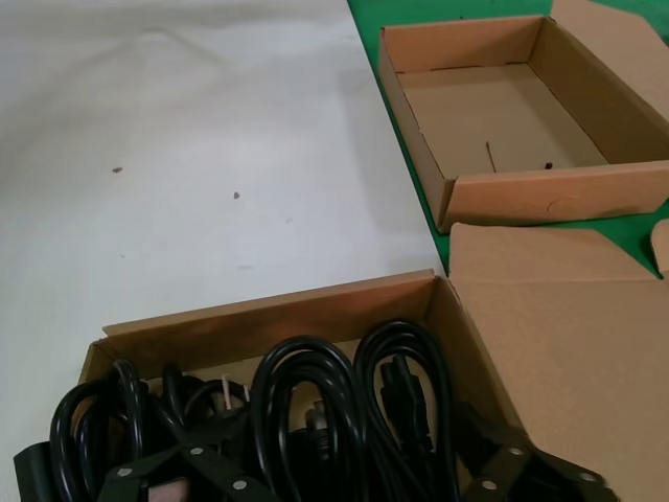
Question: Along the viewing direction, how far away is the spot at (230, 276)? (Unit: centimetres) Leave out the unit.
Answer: 28.9

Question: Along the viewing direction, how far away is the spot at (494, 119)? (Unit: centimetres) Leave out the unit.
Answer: 40.2

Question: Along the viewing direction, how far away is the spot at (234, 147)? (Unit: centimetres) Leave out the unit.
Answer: 37.9

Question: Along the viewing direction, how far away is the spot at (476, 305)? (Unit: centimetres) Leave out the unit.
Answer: 21.5

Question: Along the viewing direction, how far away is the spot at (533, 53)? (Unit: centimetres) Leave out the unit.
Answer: 45.3

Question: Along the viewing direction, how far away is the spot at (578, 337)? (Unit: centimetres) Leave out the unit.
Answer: 21.5

